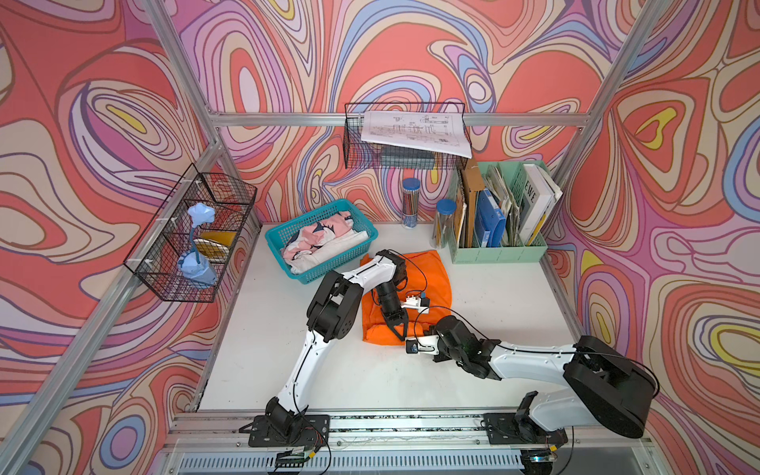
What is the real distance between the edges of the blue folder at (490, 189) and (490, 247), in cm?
20.3
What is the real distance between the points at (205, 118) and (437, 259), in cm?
87.6
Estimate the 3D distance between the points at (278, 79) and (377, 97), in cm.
29.1
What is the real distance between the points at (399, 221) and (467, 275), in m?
0.375
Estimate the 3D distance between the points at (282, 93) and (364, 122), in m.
0.260
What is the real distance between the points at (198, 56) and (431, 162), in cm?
70.0
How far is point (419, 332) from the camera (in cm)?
85.6
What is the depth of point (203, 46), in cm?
77.1
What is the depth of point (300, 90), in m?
0.866
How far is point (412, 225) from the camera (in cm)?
119.9
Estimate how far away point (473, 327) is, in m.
0.687
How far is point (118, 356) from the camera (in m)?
0.615
